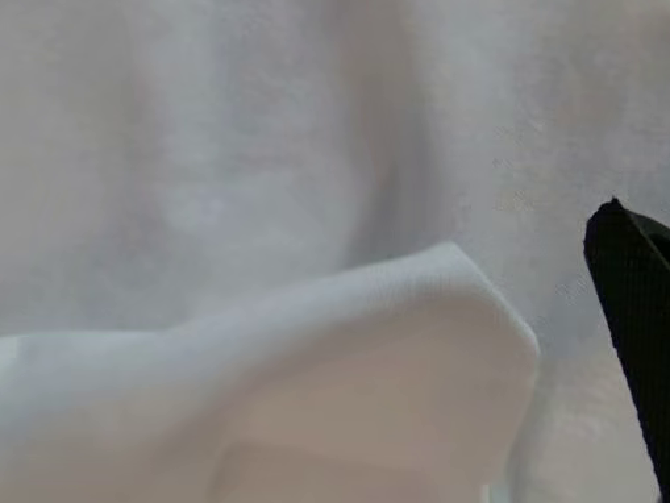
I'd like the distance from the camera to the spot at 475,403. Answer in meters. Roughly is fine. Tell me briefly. Measured from the camera, the spot at 475,403 is 0.15 meters away.
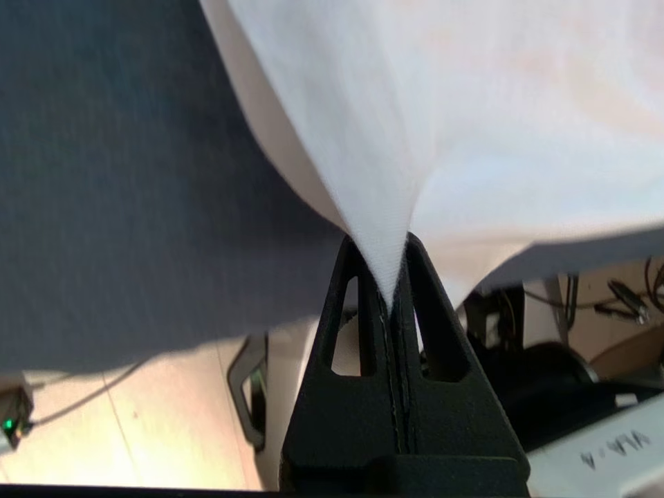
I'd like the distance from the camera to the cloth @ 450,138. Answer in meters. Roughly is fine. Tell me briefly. Measured from the camera, the cloth @ 450,138 is 0.16 meters away.
